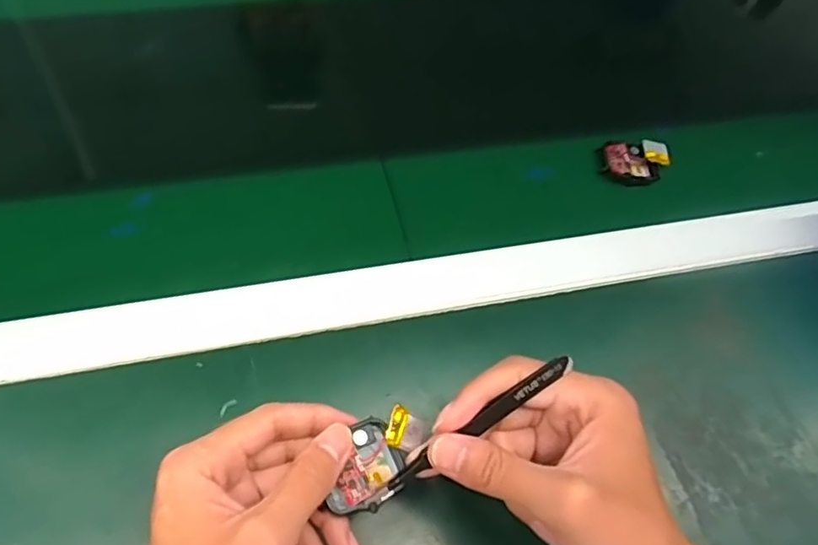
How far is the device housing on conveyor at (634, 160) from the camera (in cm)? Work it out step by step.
Edge pixels: (600, 164), (671, 160)
Physical span ≈ 5.9 cm
Apparent span = √((671 - 600)² + (164 - 160)²) = 71 px
Focal length ≈ 580 px
Depth = focal length × physical span / apparent span = 580 × 5.9 / 71 = 48.2 cm
